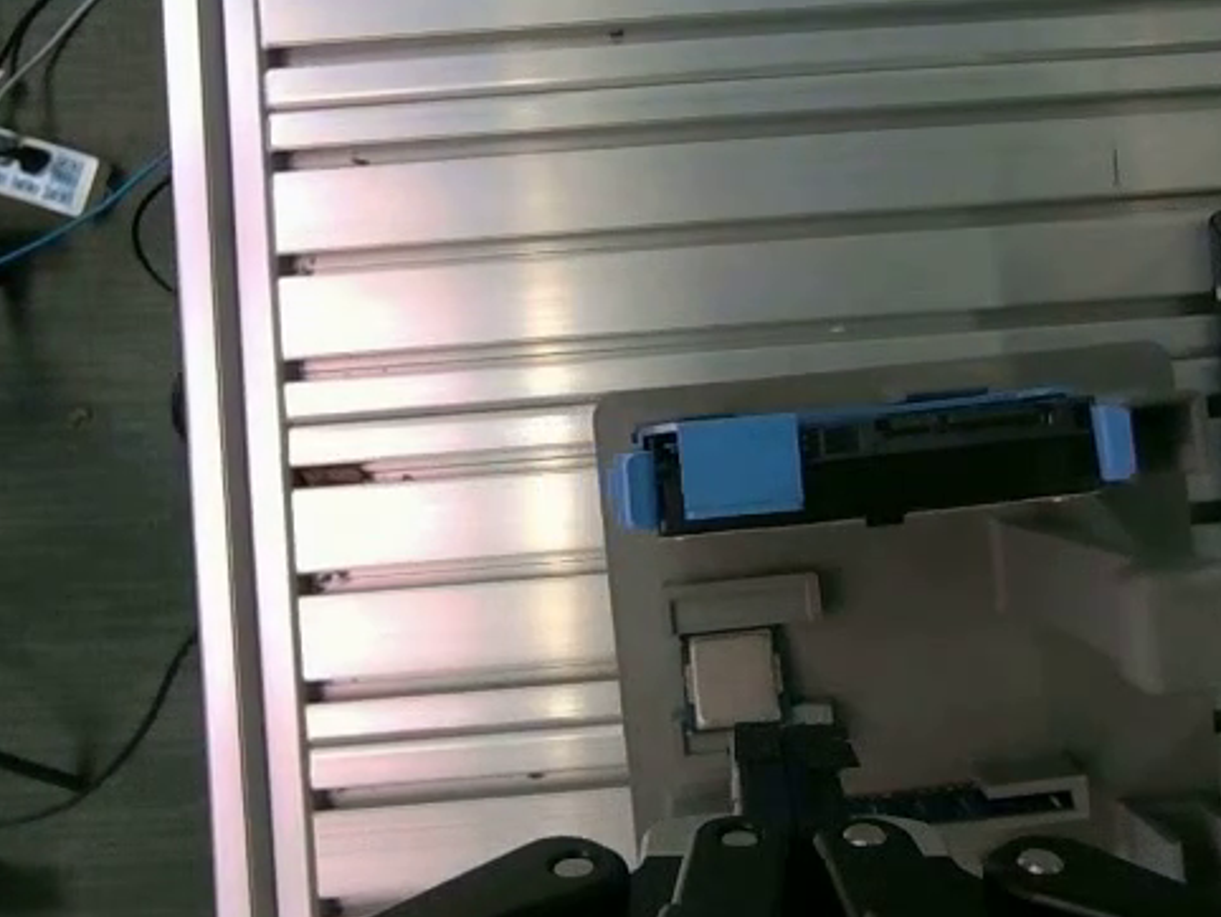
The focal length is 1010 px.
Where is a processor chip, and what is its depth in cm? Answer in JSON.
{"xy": [730, 677], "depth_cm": 35.8}
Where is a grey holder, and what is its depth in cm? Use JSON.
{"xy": [928, 626], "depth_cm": 37.0}
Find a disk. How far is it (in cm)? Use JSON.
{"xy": [928, 480], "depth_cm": 22.4}
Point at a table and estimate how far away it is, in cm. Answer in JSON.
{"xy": [677, 72], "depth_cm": 38.7}
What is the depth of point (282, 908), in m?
0.368
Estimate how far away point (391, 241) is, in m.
0.381
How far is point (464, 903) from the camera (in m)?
0.097
